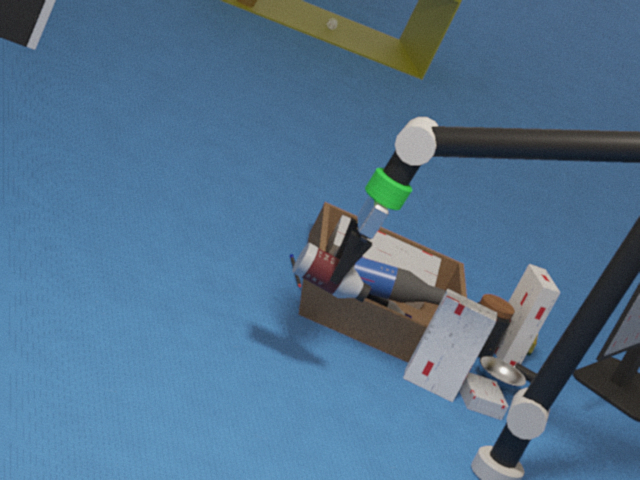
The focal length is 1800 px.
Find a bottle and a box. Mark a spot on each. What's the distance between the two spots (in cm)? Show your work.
Bottle: at (322, 273), depth ~ 283.9 cm
Box: at (483, 396), depth ~ 310.1 cm
Offset in the image plane ~ 35.3 cm
Depth offset = 310.1 - 283.9 = 26.2 cm
Distance = sqrt(offset in the image plane**2 + depth offset**2) = sqrt(35.3**2 + 26.2**2) = 44.0 cm
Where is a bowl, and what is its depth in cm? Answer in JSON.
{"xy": [501, 373], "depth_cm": 328.7}
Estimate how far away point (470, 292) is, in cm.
362.2
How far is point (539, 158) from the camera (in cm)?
274.0
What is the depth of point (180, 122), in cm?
376.4
